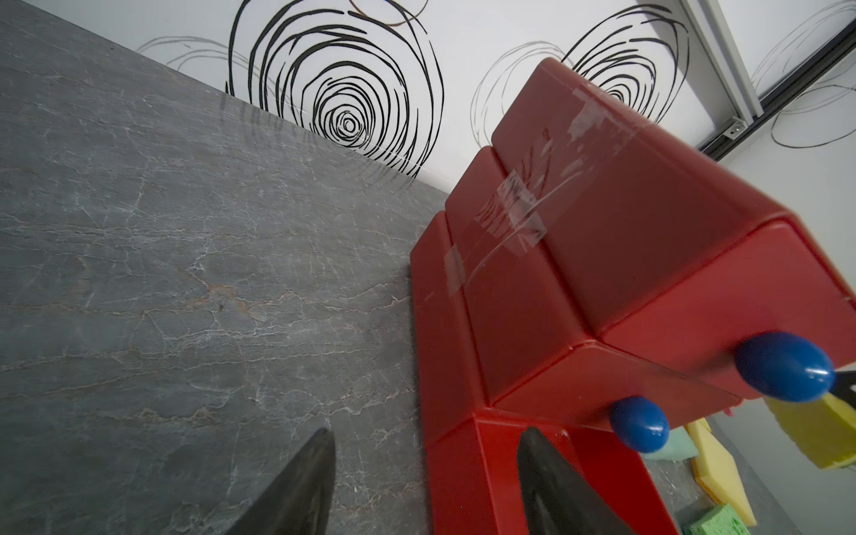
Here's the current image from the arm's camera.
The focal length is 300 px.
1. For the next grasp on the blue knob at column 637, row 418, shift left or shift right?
right
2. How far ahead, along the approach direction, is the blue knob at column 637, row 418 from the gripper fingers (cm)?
5.9
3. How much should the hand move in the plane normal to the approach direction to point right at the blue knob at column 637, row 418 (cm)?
12.7 to the right; 6.7 down
